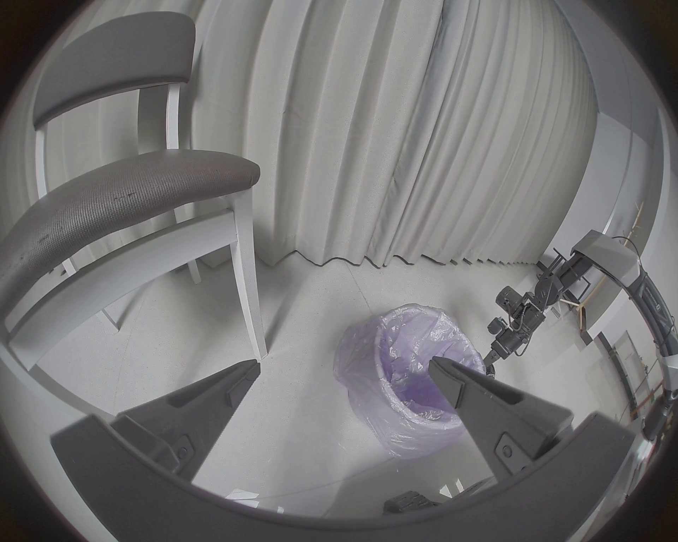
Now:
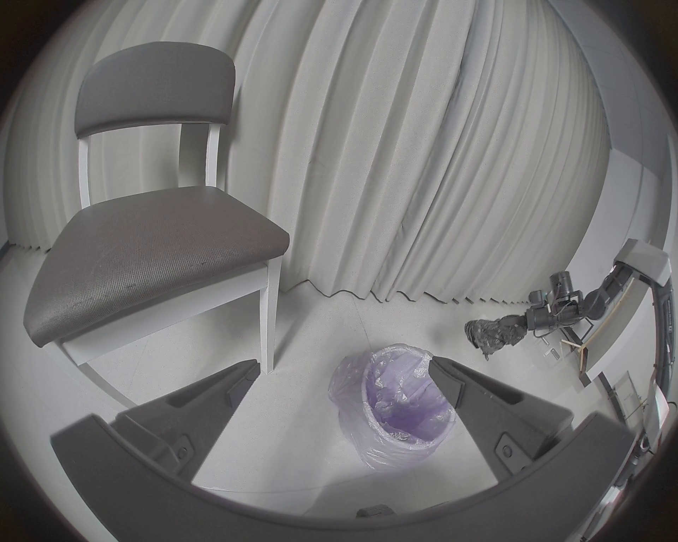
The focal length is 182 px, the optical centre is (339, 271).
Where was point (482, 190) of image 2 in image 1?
[474, 142]
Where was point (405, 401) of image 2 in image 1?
[421, 370]
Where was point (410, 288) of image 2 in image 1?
[407, 251]
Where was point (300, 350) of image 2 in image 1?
[295, 327]
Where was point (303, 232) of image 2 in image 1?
[284, 195]
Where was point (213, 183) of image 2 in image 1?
[175, 146]
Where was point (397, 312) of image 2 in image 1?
[396, 277]
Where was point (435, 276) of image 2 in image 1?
[432, 237]
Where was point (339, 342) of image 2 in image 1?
[338, 314]
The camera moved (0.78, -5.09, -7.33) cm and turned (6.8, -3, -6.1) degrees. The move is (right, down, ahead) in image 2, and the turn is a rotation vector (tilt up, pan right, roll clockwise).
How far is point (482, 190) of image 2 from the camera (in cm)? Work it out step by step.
In image 1: (474, 142)
Lens distortion: too large to triangulate
Estimated depth: about 71.1 cm
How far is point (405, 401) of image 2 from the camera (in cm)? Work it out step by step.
In image 1: (421, 370)
Lens distortion: too large to triangulate
Estimated depth: about 41.8 cm
